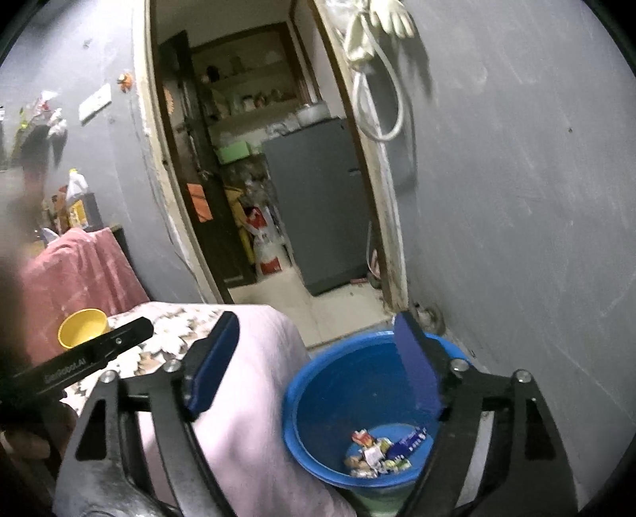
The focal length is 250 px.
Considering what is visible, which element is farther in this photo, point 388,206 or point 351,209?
point 351,209

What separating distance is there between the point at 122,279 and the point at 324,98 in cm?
167.9

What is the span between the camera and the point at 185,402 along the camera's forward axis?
6.1cm

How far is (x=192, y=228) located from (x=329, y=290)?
824mm

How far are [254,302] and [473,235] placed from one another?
1.27 m

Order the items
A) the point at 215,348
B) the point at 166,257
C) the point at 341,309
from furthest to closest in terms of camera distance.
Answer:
the point at 341,309 → the point at 166,257 → the point at 215,348

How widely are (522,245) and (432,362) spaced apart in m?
0.53

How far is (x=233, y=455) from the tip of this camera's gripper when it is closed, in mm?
201

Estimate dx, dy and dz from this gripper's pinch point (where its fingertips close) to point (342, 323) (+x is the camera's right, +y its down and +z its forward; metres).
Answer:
(0.130, 0.285, 0.954)

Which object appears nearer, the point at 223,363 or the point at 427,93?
the point at 223,363

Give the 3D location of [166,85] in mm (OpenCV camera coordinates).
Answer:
(-1014, -1156, 1161)

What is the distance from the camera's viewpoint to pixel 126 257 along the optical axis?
0.71 m

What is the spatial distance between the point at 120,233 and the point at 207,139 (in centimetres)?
100.4

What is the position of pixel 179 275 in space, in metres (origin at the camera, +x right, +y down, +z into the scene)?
(-0.484, 0.082, 0.786)

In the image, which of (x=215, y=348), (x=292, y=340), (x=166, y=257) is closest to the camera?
(x=215, y=348)

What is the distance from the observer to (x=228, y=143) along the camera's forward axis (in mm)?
1846

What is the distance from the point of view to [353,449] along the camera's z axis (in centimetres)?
39.7

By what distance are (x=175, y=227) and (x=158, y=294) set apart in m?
0.27

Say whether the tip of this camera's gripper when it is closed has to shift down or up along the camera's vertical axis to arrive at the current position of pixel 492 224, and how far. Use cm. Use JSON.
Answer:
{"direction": "up", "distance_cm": 10.7}

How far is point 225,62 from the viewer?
153.8 centimetres

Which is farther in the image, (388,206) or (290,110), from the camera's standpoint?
(290,110)

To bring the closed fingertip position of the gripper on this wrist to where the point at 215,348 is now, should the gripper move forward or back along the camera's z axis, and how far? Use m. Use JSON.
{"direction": "back", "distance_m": 0.043}

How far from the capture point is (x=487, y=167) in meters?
0.44

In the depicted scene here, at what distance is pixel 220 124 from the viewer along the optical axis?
174.8cm

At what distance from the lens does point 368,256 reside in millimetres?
1256

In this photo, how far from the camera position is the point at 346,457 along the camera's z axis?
1.248 feet

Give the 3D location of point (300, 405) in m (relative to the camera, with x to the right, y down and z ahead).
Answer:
(-0.019, 0.224, 0.309)
